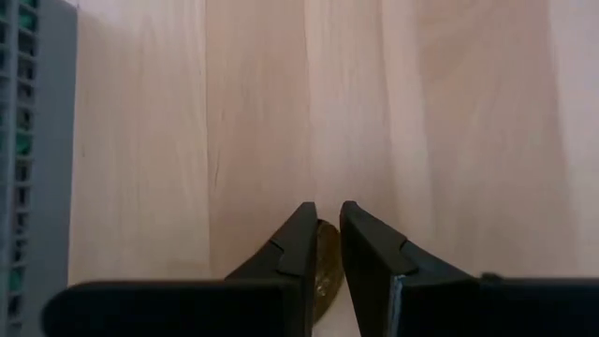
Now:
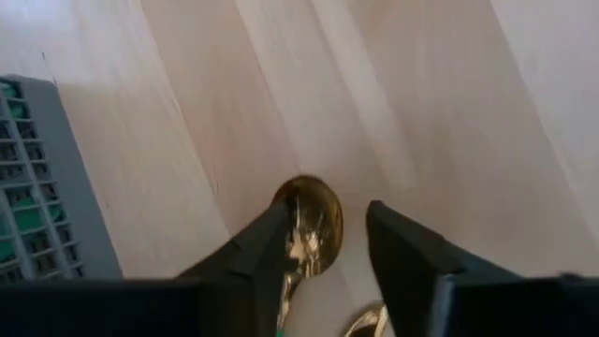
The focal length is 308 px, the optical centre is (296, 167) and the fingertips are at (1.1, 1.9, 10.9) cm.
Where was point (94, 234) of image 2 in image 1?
[54, 182]
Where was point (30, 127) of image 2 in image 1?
[32, 44]
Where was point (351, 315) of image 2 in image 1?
out of view
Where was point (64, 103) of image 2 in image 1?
[78, 33]
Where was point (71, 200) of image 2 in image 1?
[45, 137]
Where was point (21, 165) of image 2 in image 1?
[5, 78]
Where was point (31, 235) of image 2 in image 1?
out of view
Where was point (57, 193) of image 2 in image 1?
[32, 123]
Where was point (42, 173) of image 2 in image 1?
[25, 96]
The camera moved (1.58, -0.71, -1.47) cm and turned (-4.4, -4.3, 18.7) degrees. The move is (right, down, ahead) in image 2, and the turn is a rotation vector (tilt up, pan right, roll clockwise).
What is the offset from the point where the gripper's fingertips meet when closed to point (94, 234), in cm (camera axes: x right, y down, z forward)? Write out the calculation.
Match in image 1: (54, 182)
Lens distortion: small, but the point shifts too little to triangulate reliably
Depth ≈ 17.2 cm
Right of the camera = (x - centre x) * depth / focal length = (94 - 296) * 17.2 / 308 = -11.3 cm
Down from the camera = (y - centre y) * depth / focal length = (234 - 167) * 17.2 / 308 = 3.7 cm
Offset = (right, down, depth) - fingertips = (-11.3, 3.7, 17.2) - (1.1, 1.9, 10.9) = (-12.4, 1.8, 6.3) cm
Would closing now pinch that exact spot? no
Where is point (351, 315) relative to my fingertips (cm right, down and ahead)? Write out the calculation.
Match in image 1: out of view, so can't triangulate
Depth ≈ 14.3 cm
Right of the camera = (x - centre x) * depth / focal length = (351 - 296) * 14.3 / 308 = 2.6 cm
Down from the camera = (y - centre y) * depth / focal length = (315 - 167) * 14.3 / 308 = 6.9 cm
Offset = (right, down, depth) - fingertips = (2.6, 6.9, 14.3) - (1.1, 1.9, 10.9) = (1.5, 5.0, 3.4) cm
Would closing now pinch that exact spot? no
